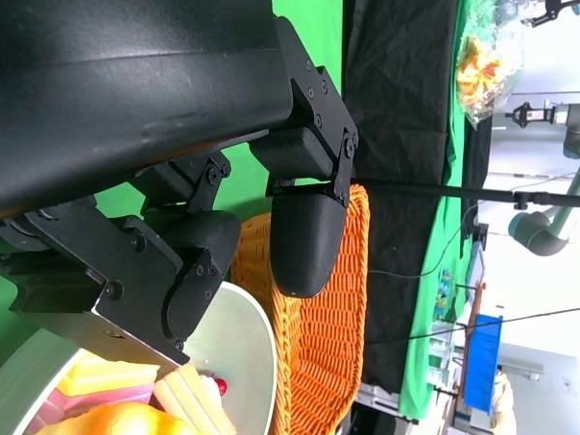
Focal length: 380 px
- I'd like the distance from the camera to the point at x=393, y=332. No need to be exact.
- 40 inches.
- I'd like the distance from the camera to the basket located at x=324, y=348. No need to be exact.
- 20 inches.
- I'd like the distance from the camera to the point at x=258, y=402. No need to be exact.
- 12 inches.
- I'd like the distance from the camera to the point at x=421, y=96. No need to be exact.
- 32 inches.
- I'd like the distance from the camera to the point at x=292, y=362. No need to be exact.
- 19 inches.
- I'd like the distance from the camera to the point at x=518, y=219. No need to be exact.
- 56 inches.
